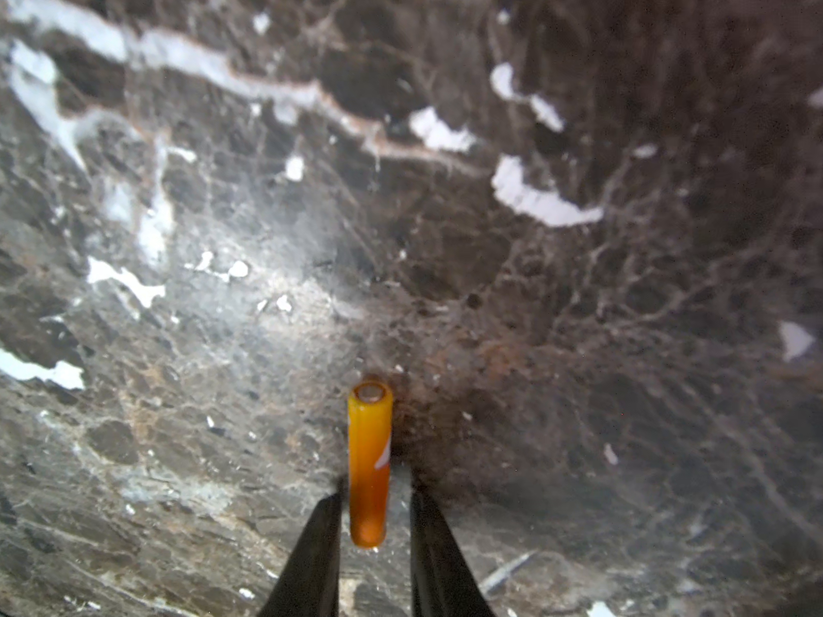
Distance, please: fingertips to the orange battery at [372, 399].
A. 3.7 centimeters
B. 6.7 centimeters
A. 3.7 centimeters
